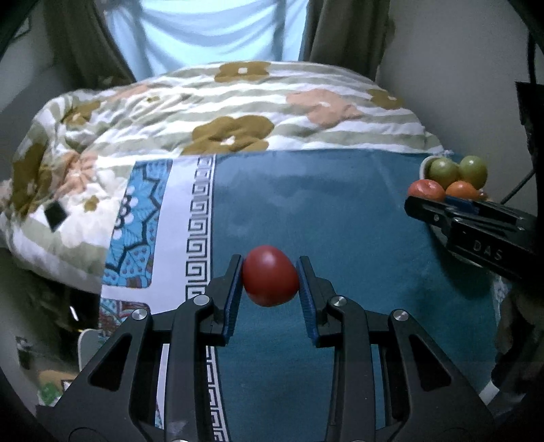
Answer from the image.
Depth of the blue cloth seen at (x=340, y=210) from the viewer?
236mm
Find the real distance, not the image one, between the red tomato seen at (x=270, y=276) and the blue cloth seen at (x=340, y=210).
160mm
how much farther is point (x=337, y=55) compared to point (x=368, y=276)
873mm
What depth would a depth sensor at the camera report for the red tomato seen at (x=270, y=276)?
102mm
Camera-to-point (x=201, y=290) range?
179mm
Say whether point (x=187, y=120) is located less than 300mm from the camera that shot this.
nope
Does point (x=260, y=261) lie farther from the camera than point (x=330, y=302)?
yep
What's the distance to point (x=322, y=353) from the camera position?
149mm
